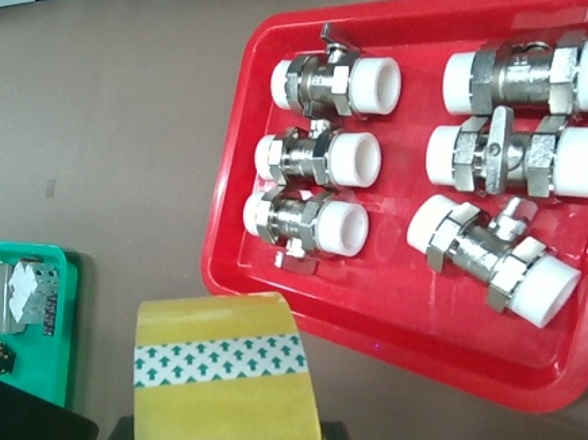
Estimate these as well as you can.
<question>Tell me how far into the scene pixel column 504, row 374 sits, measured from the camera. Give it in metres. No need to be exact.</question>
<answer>About 0.33 metres.</answer>
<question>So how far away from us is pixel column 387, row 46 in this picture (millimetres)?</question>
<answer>About 433 millimetres.</answer>
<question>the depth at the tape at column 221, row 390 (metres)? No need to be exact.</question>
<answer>About 0.14 metres.</answer>
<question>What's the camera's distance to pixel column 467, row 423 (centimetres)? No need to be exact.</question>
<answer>About 36 centimetres.</answer>
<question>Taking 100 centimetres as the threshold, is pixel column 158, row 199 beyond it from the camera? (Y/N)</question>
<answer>N.</answer>
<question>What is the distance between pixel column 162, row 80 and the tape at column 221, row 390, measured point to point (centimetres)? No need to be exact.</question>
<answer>About 54 centimetres.</answer>
